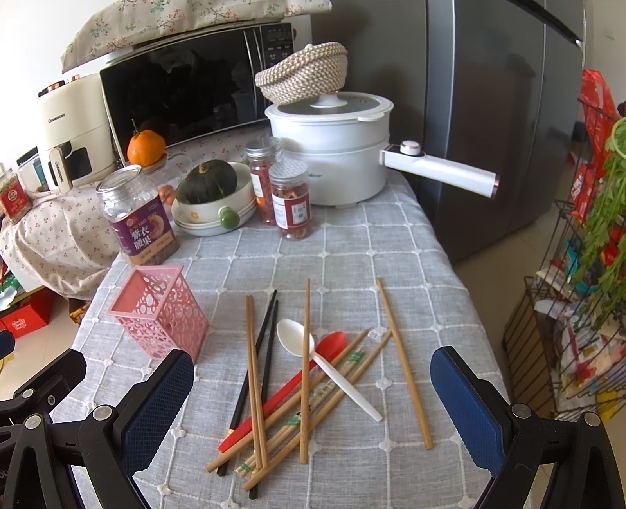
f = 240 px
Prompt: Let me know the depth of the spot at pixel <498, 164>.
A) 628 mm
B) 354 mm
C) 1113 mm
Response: A

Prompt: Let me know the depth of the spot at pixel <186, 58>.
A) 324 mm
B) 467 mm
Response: B

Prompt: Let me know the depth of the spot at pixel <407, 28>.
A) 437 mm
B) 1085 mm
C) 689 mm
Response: A

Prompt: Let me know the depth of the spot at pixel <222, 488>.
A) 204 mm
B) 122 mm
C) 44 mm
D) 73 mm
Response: A

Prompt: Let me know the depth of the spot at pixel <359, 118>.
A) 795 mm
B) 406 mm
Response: B

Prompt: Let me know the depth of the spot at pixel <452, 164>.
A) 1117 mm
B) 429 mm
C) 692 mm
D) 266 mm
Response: B

